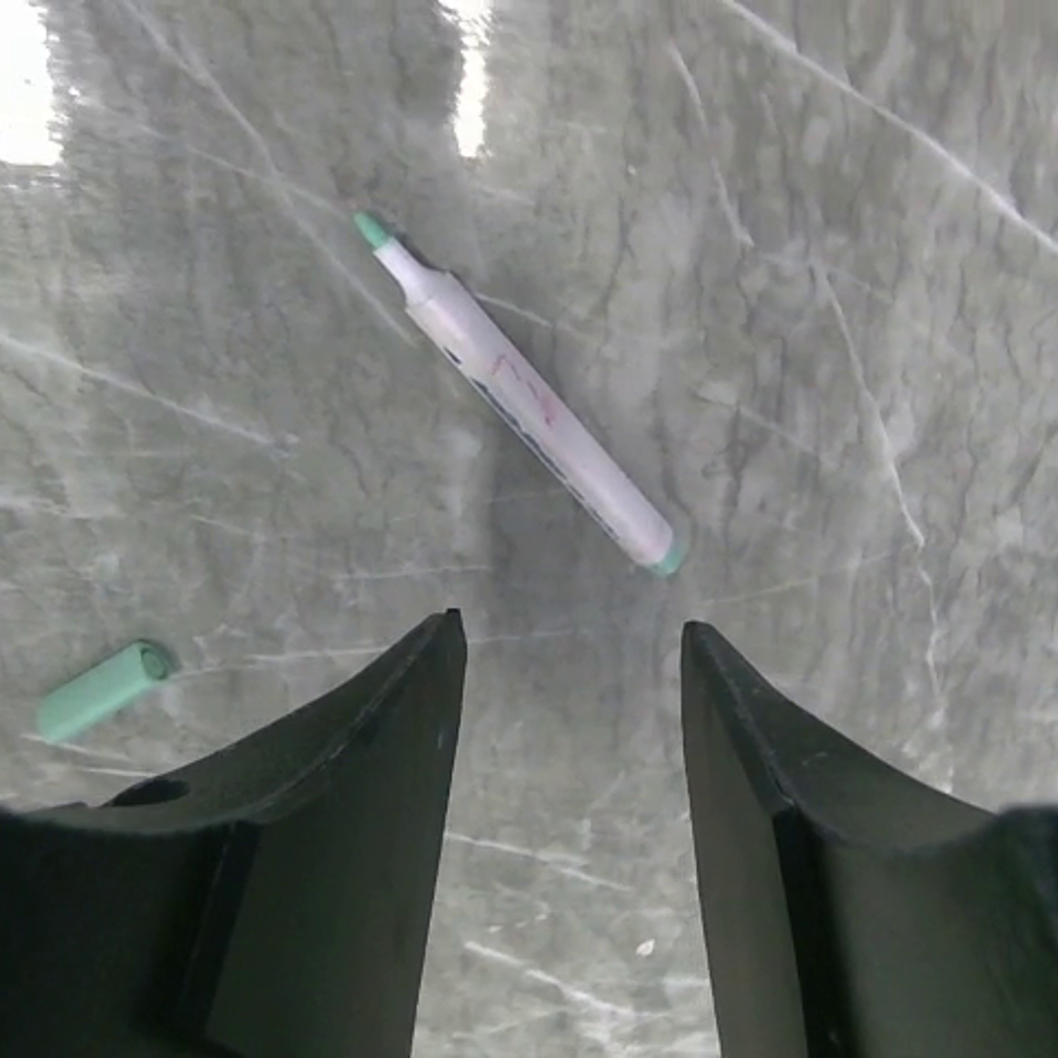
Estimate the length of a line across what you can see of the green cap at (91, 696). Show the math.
True size ≈ 3.8 cm
Endpoints: (37, 730), (167, 651)
Size in pixels = sqrt((167 - 37)^2 + (730 - 651)^2) = 152 px
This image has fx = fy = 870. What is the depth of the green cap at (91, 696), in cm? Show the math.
Depth = focal length * true size / size in pixels = 870 * 3.8 / 152 = 21.8 cm
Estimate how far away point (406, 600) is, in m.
0.22
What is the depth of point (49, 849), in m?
0.04
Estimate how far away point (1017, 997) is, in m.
0.04
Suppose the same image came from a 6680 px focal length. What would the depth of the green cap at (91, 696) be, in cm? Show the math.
Depth = focal length * true size / size in pixels = 6680 * 3.8 / 152 = 167.0 cm
